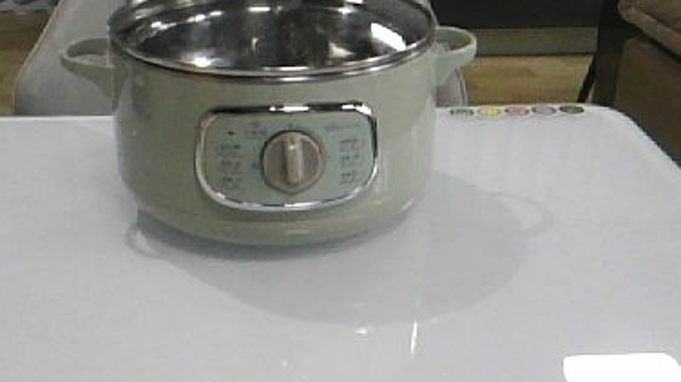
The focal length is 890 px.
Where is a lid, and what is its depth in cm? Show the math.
Pixel: (279, 22)
Opposite edges: (120, 9), (428, 9)
Size in the image = 428 - 120 = 308 px
Actual size ≈ 23.3 cm
Distance = focal length × actual size / size in the image = 890 × 23.3 / 308 = 67.3 cm
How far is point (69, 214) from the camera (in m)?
0.700
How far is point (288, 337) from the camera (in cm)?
55.4
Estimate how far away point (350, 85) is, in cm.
57.9
